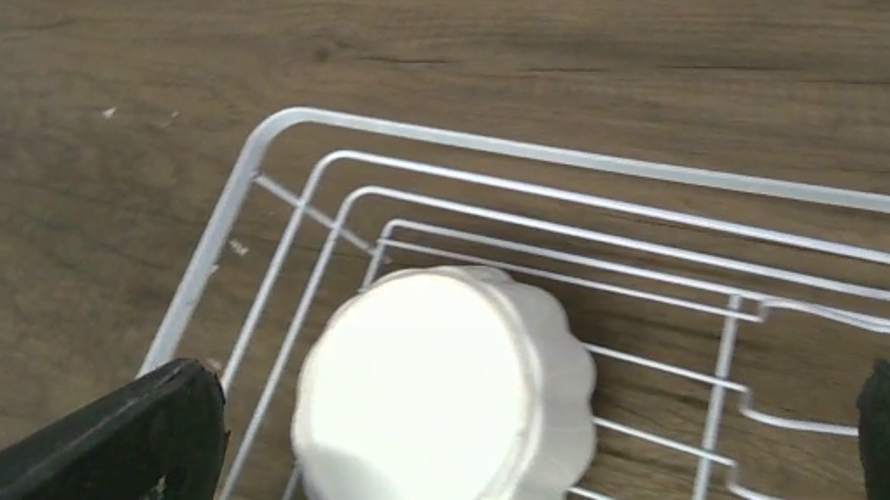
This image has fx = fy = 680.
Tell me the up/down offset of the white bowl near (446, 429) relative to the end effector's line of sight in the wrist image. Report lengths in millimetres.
Down 148 mm.
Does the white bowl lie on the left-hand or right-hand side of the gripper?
Left.
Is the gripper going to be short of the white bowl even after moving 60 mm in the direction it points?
Yes.
